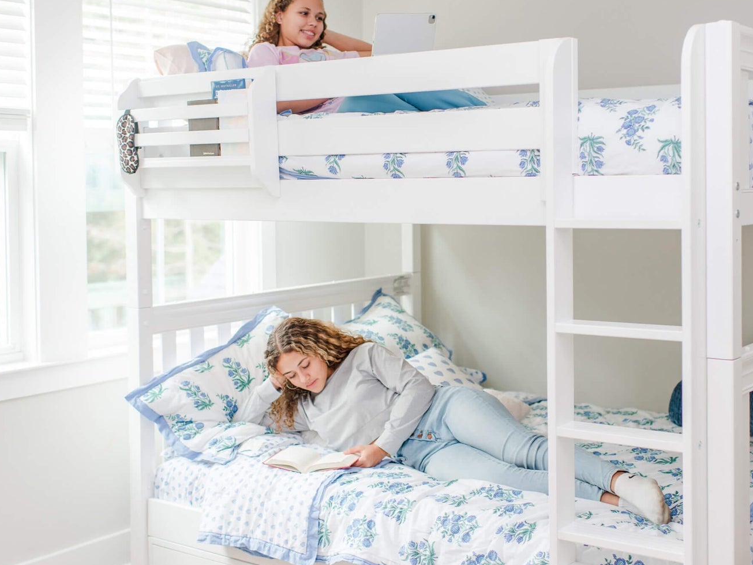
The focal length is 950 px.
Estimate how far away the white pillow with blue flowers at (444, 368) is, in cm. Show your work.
Endpoints: (423, 351), (480, 389)
Actual size ≈ 23.5 cm
Apparent size = √((480 - 423)² + (389 - 351)²) = 69 px
Distance = focal length × actual size / apparent size = 950 × 23.5 / 69 = 323.6 cm
